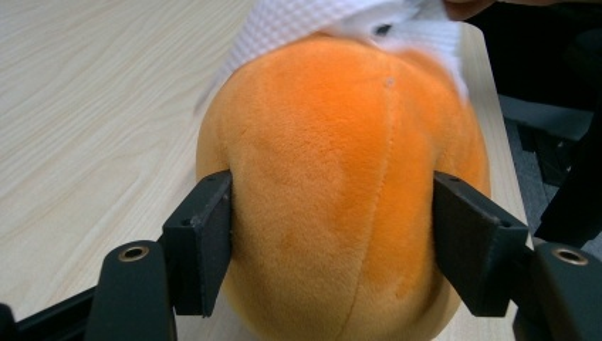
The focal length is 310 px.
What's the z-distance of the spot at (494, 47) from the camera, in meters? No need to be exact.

1.06m.

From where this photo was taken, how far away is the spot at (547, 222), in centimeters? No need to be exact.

41cm.

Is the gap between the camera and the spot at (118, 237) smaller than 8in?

Yes.

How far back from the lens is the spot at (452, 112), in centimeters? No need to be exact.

9cm.

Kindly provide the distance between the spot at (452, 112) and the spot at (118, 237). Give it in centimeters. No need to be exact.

16cm.

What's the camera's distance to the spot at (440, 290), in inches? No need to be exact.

3in.

